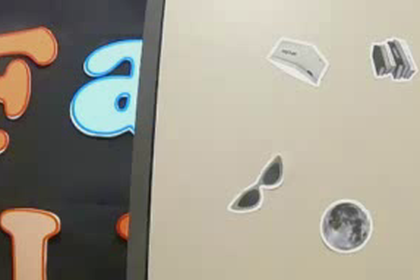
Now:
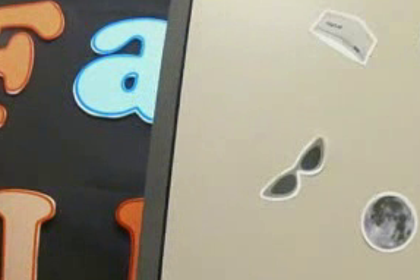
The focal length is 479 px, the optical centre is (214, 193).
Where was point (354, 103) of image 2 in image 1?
[311, 121]
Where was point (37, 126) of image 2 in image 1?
[38, 148]
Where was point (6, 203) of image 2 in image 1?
[14, 221]
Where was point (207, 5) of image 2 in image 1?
[173, 39]
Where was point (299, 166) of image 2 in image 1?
[261, 181]
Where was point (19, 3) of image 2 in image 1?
[13, 31]
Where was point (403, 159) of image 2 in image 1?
[357, 169]
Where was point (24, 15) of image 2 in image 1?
[18, 42]
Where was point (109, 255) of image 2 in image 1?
[112, 267]
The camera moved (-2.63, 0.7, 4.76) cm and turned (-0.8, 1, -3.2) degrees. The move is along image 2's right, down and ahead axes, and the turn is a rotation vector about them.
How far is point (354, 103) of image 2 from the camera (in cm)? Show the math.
Same point in image 1: (311, 121)
Lens distortion: too large to triangulate
Depth by eye ≈ 31.4 cm
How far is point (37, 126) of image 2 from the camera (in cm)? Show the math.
Same point in image 1: (38, 148)
Lens distortion: too large to triangulate
Depth by eye ≈ 77.9 cm
